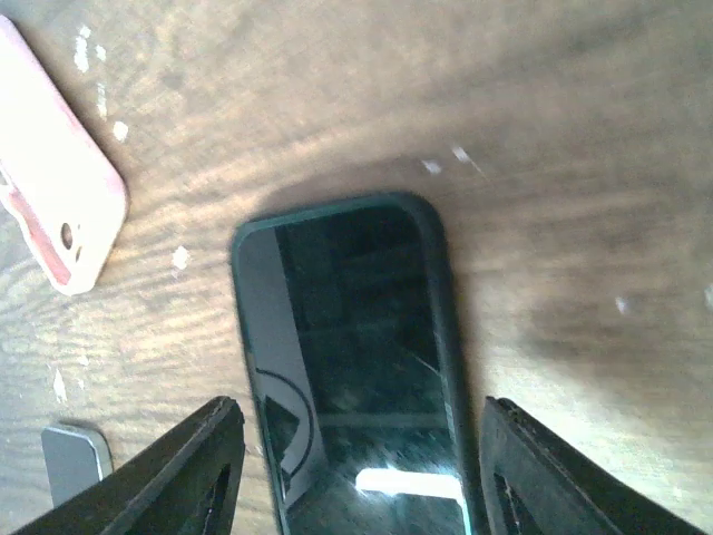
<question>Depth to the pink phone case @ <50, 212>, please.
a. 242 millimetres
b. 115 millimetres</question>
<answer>a. 242 millimetres</answer>
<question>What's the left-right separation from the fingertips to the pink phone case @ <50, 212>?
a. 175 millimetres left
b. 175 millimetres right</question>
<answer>a. 175 millimetres left</answer>
